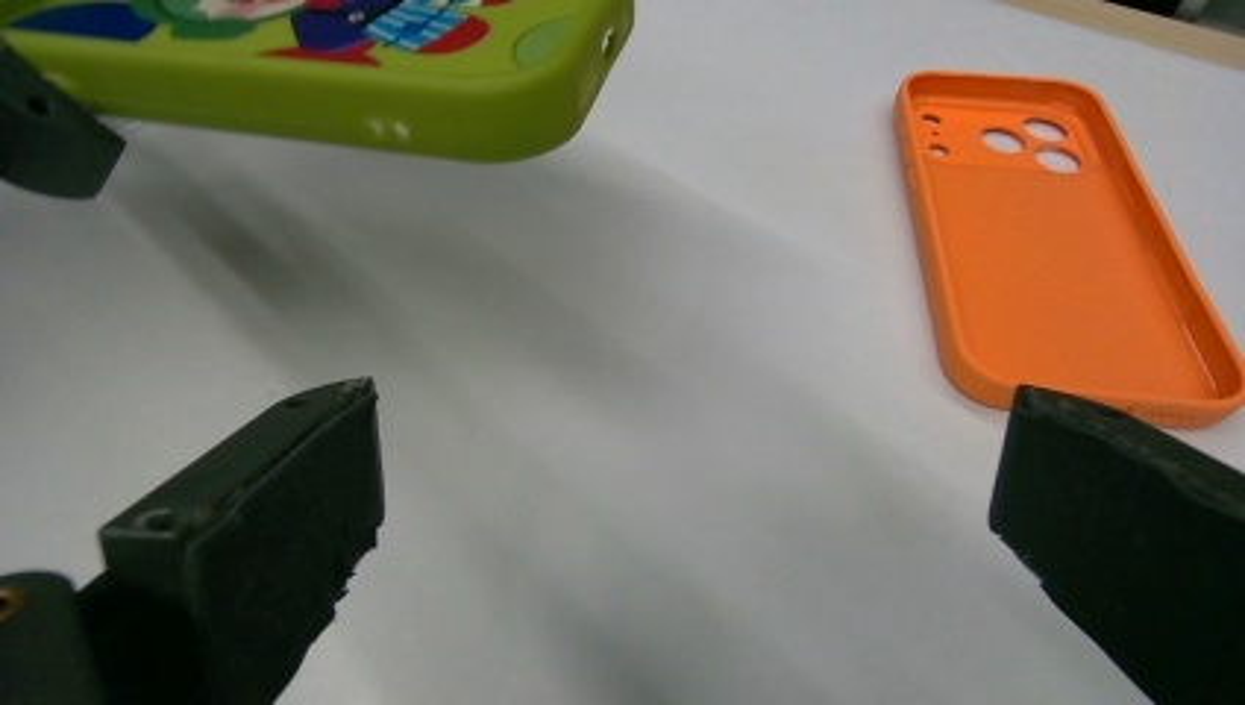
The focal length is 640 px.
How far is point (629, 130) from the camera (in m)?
0.253
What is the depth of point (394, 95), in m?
0.106
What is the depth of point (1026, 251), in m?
0.205
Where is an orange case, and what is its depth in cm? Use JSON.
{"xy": [1052, 245], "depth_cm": 20.7}
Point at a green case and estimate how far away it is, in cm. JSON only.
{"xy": [339, 69], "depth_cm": 10.8}
